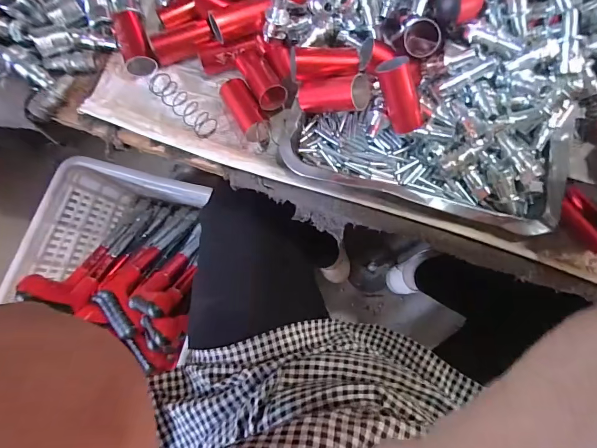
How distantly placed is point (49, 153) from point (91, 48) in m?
0.80

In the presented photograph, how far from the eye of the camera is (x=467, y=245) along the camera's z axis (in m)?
0.33

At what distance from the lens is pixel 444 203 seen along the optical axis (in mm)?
302

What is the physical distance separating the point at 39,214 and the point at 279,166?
1.988 ft

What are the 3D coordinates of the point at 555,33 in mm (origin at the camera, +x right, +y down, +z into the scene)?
(232, -172, 292)

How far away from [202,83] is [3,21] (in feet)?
0.73

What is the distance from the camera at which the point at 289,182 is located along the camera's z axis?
1.132 ft

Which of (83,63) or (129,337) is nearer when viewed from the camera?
(83,63)

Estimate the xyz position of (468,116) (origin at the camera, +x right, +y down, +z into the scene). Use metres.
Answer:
(0.151, -0.096, 0.297)

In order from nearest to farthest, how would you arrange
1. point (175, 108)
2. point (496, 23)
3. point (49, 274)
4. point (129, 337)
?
1. point (496, 23)
2. point (175, 108)
3. point (129, 337)
4. point (49, 274)

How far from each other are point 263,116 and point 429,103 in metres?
0.16

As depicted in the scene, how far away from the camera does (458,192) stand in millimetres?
319

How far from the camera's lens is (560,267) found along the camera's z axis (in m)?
0.30

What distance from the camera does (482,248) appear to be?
32.2cm

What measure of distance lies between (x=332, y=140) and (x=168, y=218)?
2.232 feet

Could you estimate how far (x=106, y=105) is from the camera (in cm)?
37.2

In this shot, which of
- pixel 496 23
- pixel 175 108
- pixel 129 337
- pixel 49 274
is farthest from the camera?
pixel 49 274

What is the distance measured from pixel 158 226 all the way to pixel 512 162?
810mm

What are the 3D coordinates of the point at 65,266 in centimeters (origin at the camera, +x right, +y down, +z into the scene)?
(-50.2, 9.0, 82.5)

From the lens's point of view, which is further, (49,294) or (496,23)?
(49,294)

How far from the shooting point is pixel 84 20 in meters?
0.39

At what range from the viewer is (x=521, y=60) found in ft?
0.94

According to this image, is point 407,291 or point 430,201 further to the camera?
point 407,291
